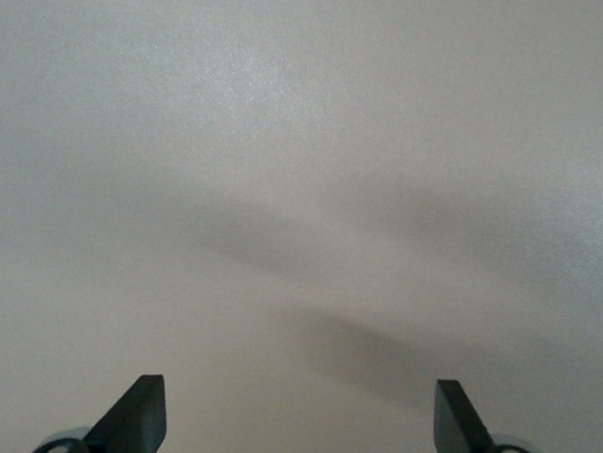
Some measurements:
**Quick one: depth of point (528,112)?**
Roughly 23.3 centimeters

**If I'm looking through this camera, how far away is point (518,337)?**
Roughly 25.2 centimeters

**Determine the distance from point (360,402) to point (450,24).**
Roughly 21.8 centimeters

